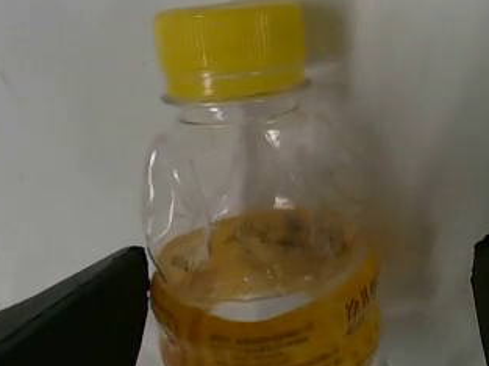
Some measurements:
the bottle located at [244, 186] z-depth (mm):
154
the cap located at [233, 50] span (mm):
31
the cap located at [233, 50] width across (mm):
19
